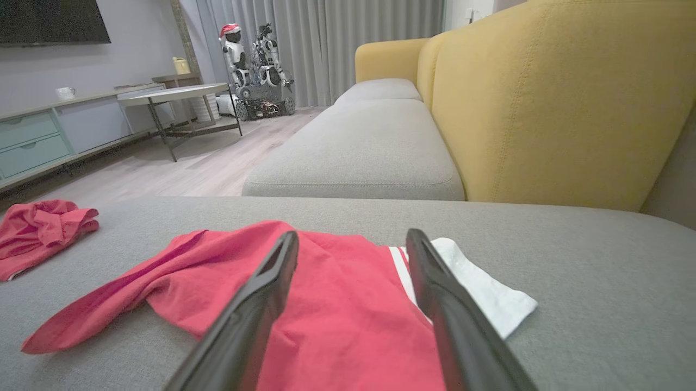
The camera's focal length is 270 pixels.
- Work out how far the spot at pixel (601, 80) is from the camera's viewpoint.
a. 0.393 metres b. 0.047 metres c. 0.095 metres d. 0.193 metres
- a.
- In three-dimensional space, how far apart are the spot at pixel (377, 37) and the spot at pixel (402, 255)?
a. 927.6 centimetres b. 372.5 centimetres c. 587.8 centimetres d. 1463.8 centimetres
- b.
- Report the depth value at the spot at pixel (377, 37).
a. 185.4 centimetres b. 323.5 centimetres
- b.
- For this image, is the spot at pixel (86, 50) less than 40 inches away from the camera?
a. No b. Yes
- a.
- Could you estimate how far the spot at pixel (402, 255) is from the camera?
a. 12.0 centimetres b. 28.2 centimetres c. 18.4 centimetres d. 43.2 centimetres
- b.
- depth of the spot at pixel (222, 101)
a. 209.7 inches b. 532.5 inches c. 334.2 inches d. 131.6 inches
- d.
